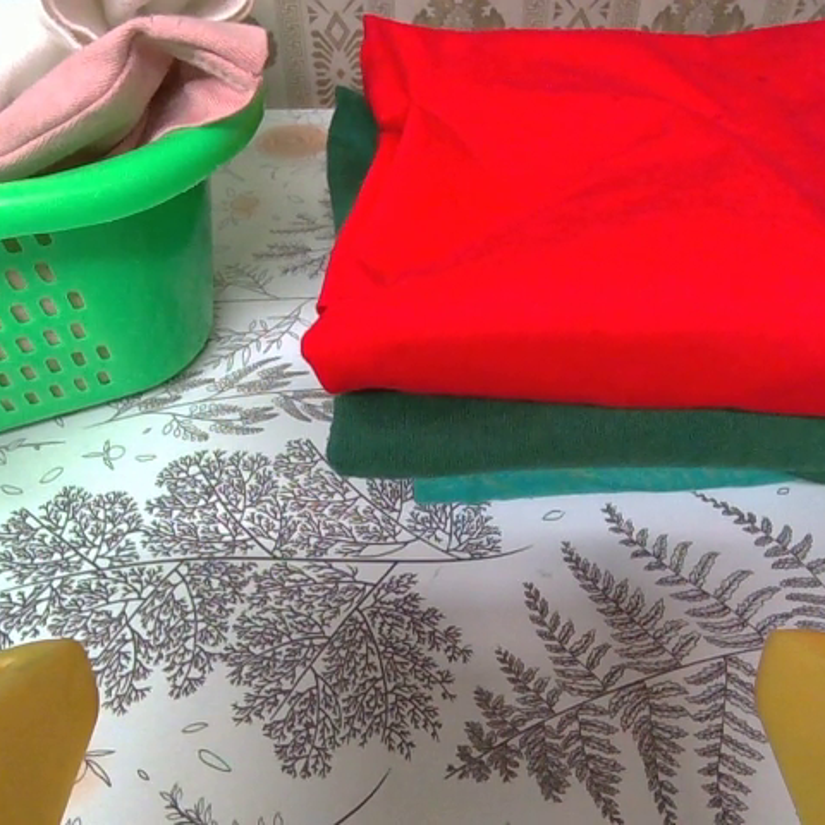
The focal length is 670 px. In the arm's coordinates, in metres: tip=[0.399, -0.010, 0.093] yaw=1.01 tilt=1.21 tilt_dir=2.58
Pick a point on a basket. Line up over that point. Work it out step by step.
Basket: at (26, 301)
Going straight down, the gripper lands at: (429, 813)
Error right in the picture ≈ -0.106 m
Error up in the picture ≈ 0.107 m
Picture right, in the arm's axes = (cos(yaw), sin(yaw)) = (cos(1.01), sin(1.01)) = (0.532, 0.847)
Picture up, in the arm's axes = (-sin(yaw), cos(yaw)) = (-0.847, 0.532)
Move = error right * picture right + error up * picture up = -0.106 * (0.532, 0.847) + 0.107 * (-0.847, 0.532) = (-0.147, -0.033) m
Goal = tip + move = (0.399, -0.010) + (-0.147, -0.033) = (0.252, -0.043) m
Length of the move = sqrt((-0.147)^2 + (-0.033)^2) = 0.151 m
Lined up to begin with (within 0.02 m)? 0.151 >= 0.02, so no
